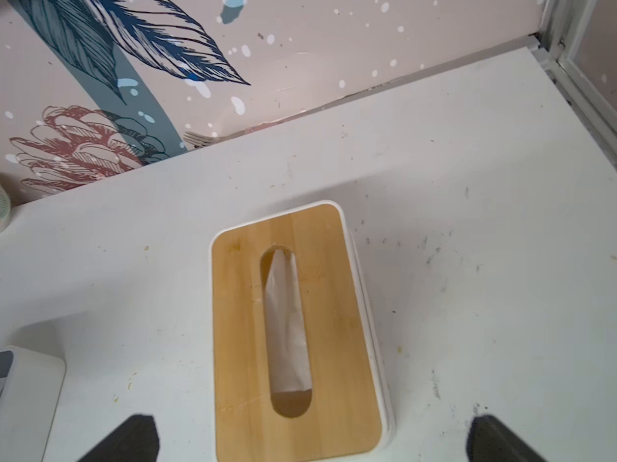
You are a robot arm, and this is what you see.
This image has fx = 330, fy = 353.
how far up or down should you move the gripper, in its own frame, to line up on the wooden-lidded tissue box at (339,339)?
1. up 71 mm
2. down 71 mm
2.
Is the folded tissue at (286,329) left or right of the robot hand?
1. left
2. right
1.
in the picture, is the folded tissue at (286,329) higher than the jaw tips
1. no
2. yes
2.
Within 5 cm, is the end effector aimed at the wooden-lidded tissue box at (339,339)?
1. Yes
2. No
2.
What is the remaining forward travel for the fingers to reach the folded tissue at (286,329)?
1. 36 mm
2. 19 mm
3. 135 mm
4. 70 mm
3.
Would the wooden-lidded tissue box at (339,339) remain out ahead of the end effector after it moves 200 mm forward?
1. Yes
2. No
2.
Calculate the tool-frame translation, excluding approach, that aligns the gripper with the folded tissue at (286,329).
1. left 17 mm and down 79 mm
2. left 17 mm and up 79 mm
1.
